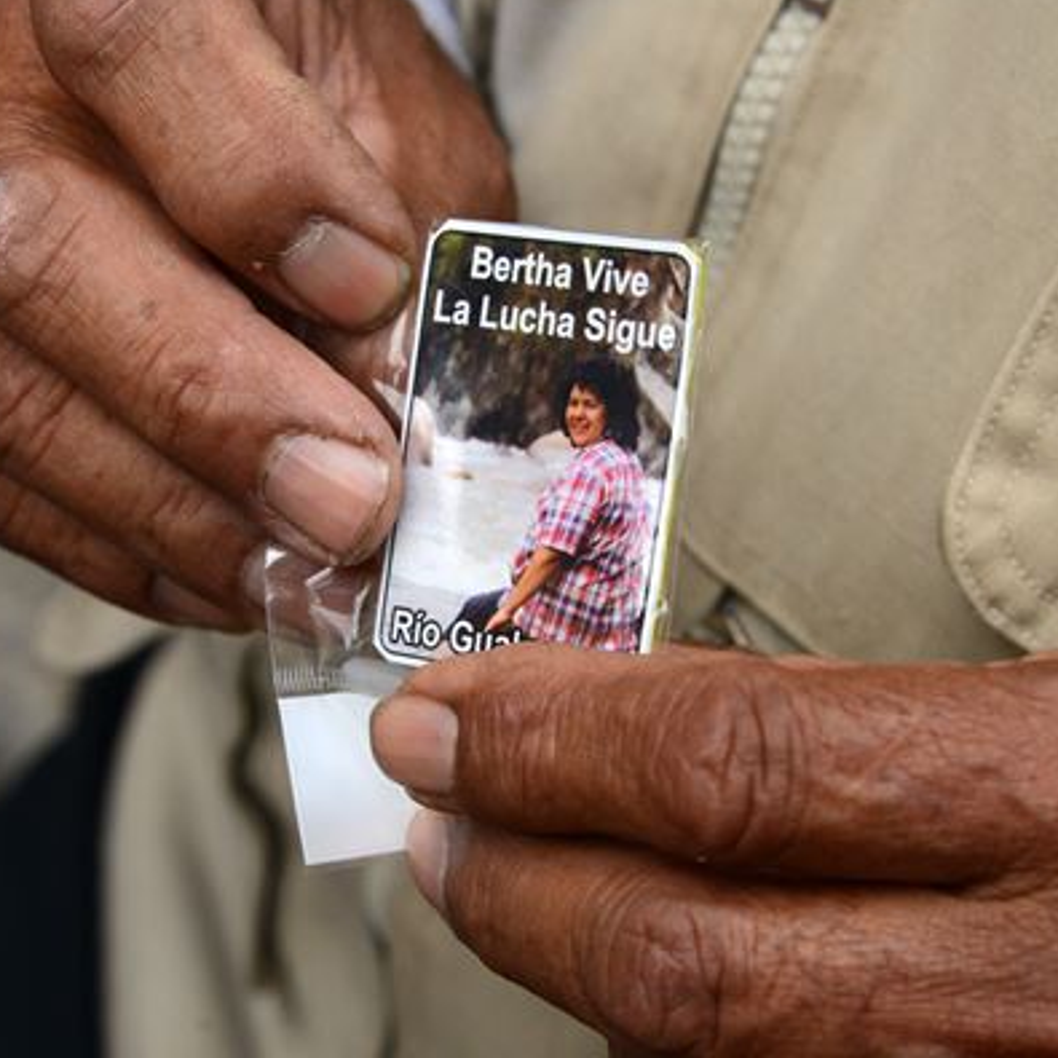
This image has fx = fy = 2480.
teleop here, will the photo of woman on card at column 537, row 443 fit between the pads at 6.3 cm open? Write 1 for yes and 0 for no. 1
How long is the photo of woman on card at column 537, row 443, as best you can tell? Roughly 4.9 cm
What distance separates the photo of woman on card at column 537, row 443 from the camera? Roughly 29.4 cm
